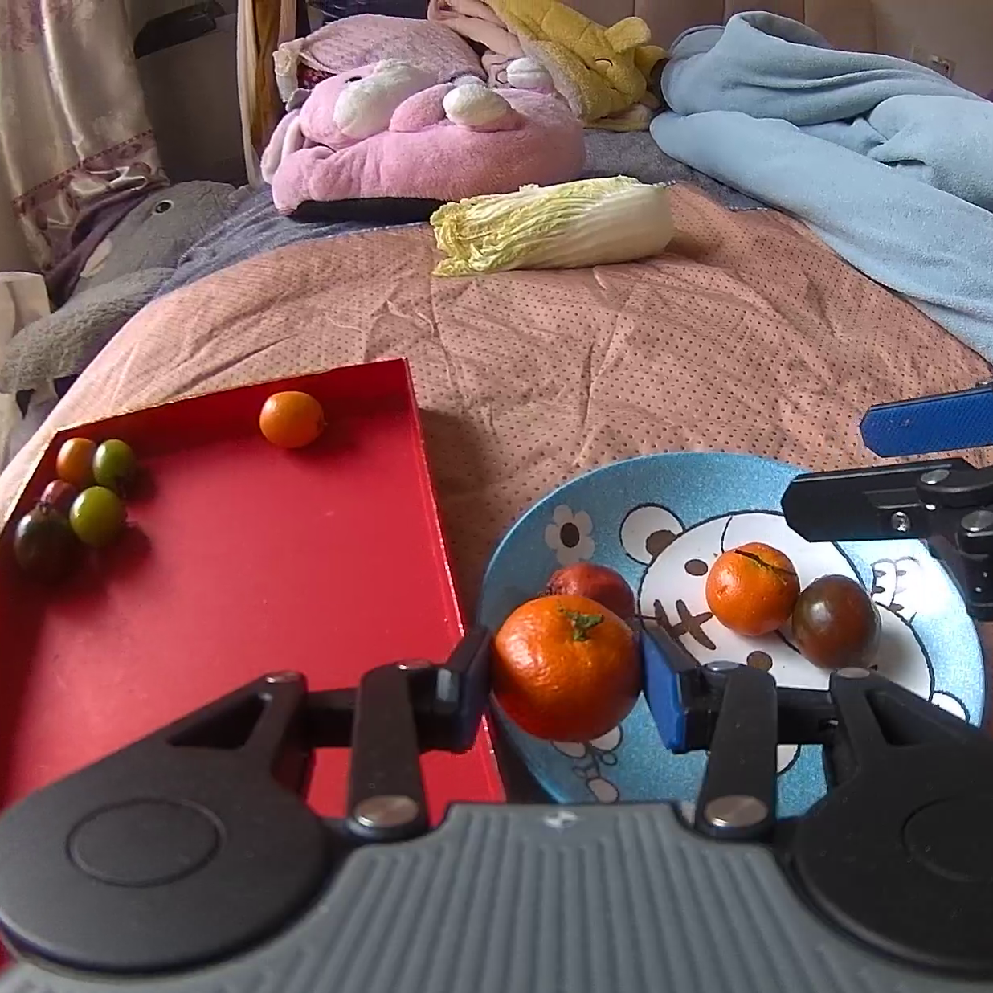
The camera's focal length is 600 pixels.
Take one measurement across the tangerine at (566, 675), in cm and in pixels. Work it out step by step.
Real size: about 3.7 cm
Opposite edges: (566, 594), (566, 741)
Size in pixels = 741 - 594 = 147 px
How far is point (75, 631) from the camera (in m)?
0.205
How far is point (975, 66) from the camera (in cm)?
155.8
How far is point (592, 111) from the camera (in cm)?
99.7
